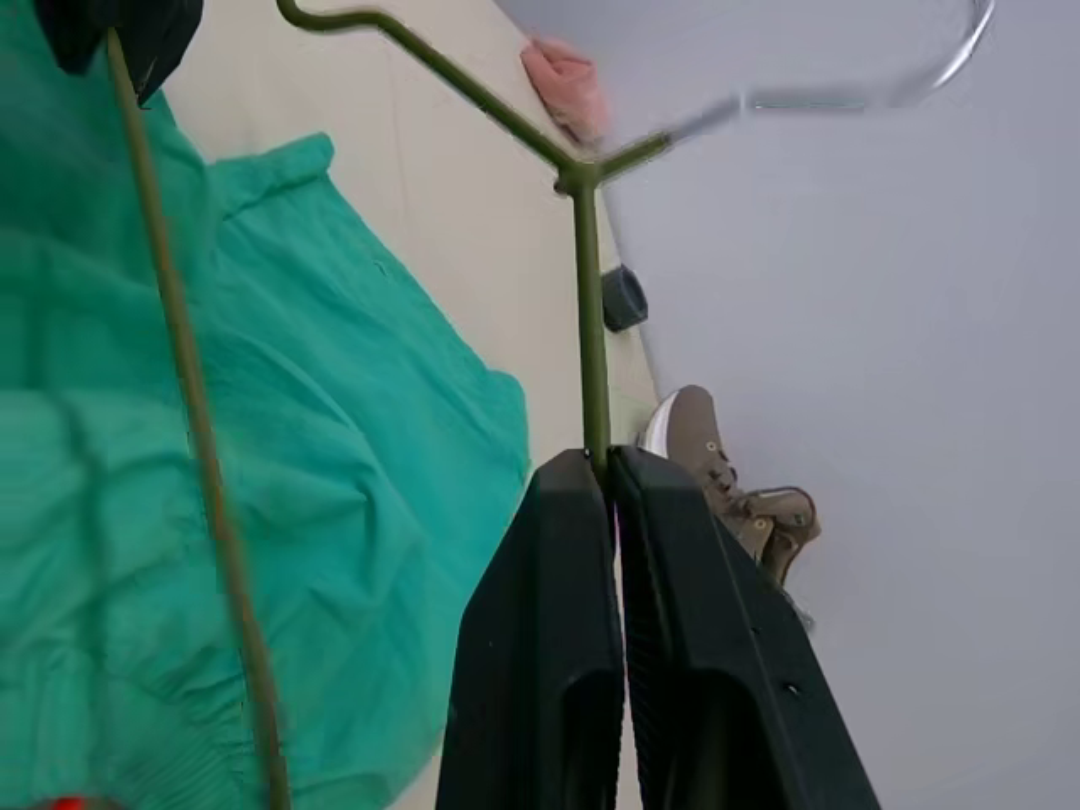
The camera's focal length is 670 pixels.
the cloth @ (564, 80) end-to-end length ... 13 centimeters
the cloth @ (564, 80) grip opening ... 7 centimeters
